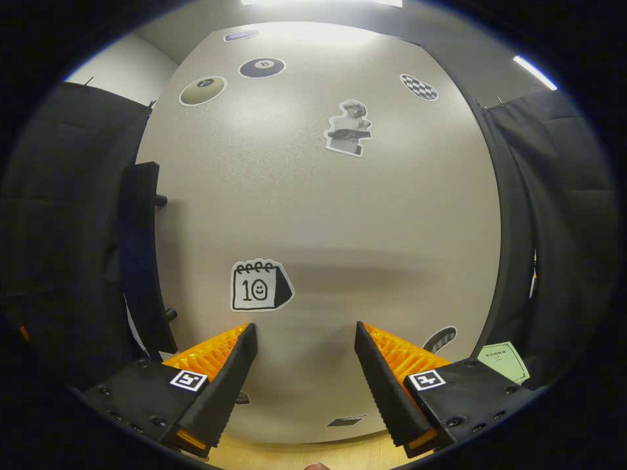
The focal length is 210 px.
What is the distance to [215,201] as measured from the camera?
0.139 metres

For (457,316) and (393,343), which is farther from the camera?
(457,316)

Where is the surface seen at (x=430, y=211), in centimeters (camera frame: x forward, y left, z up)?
(15.6, -9.9, 2.3)

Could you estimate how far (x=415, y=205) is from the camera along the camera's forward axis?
0.505ft

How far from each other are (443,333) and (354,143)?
219 mm

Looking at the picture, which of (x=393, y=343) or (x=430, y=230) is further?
(x=430, y=230)

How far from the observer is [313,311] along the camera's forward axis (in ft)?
0.479

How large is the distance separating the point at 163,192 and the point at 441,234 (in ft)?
0.777

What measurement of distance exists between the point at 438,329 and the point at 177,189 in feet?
0.899

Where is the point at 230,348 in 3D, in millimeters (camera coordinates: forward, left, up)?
(103, 50, -79)

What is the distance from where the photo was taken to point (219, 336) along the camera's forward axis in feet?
0.373

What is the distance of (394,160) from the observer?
0.152 metres

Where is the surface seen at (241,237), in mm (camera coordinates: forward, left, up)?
(141, 51, -2)

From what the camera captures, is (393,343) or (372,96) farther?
(372,96)

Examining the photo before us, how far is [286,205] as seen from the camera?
0.474 ft

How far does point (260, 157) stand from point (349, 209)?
0.259ft

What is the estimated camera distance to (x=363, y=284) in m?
0.150

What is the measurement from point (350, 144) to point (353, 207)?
5.8 cm

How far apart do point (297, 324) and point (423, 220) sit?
137mm

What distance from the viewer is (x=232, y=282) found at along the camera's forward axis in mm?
140

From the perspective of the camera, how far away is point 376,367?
87 mm
